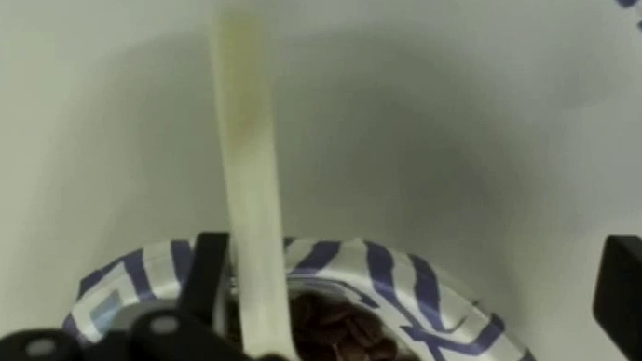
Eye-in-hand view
<question>Please determine how far apart the pale spoon near (x=252, y=197) and the paper bowl near (x=354, y=259) are.</question>
<answer>2.9 centimeters</answer>
<question>Which of the pale spoon near (x=252, y=197) and pixel (x=152, y=226) is at the greater distance from the camera?</question>
<answer>pixel (x=152, y=226)</answer>
<question>Depth-wise, the paper bowl near (x=354, y=259) or pixel (x=498, y=191): which comes first?</question>
<answer>the paper bowl near (x=354, y=259)</answer>
<question>Please report the distance between the lens and pixel (x=449, y=169).</question>
<answer>18.7 centimeters</answer>
<question>camera-to-pixel (x=484, y=90) minus camera-to-pixel (x=229, y=307)?</question>
<answer>2.9 centimeters</answer>
<question>Estimate the distance between the camera and pixel (x=117, y=167).</question>
<answer>18.5 centimeters</answer>
